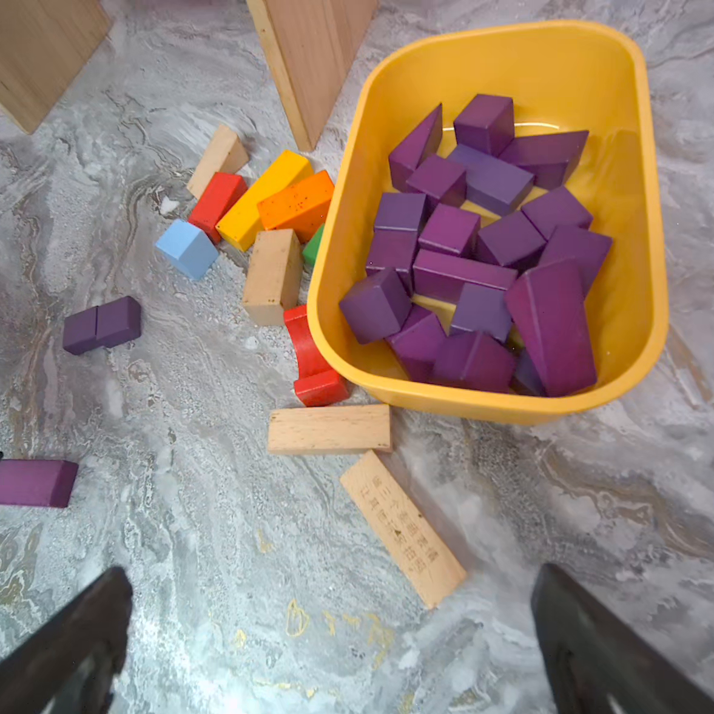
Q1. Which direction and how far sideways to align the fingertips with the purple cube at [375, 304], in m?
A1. 0.027 m to the right to line up with the purple cube at [375, 304].

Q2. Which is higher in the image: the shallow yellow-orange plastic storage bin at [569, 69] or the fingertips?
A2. The shallow yellow-orange plastic storage bin at [569, 69] is higher in the image.

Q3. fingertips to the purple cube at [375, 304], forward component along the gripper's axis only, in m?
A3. About 0.164 m, forward only.

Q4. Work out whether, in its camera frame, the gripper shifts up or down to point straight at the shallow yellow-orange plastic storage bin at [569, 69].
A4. Needs to go up.

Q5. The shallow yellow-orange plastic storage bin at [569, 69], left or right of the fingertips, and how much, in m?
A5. 0.158 m to the right or so.

